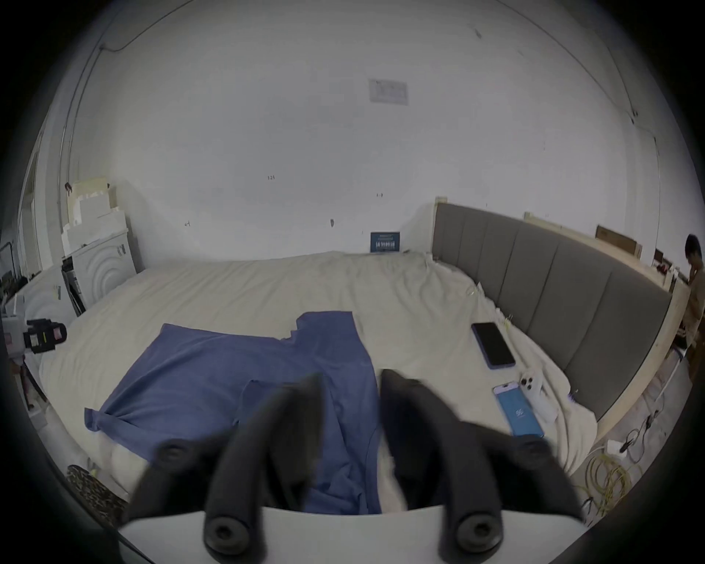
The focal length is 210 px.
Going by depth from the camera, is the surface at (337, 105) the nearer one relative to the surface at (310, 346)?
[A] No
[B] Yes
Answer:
[A]
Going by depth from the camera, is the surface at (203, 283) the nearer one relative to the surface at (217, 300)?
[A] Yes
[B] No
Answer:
[B]
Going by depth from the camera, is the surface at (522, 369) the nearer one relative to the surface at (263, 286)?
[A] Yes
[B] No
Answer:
[A]
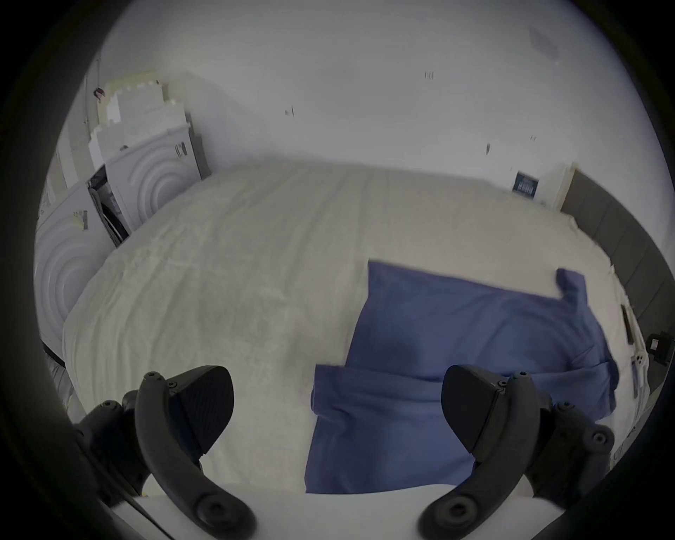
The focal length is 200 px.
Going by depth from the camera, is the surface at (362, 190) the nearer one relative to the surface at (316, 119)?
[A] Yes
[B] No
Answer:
[A]
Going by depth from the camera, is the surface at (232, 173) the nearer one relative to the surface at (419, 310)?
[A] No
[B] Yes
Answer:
[A]
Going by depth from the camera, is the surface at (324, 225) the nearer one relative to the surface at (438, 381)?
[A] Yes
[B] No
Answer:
[B]
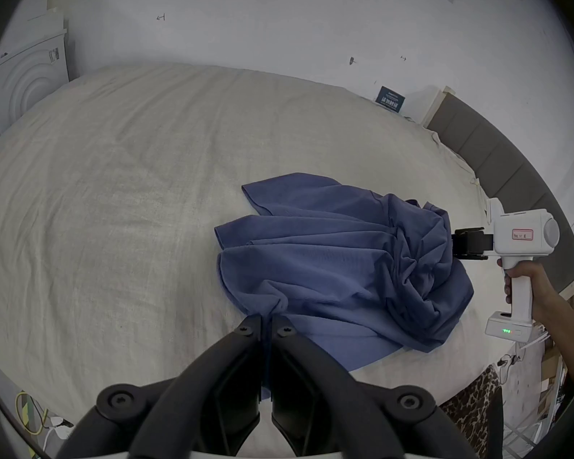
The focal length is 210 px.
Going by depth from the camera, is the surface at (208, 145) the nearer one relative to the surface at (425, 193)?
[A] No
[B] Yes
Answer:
[B]
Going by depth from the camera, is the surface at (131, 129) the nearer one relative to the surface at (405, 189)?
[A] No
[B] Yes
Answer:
[B]
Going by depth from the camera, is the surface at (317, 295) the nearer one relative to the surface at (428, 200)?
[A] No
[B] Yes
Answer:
[B]
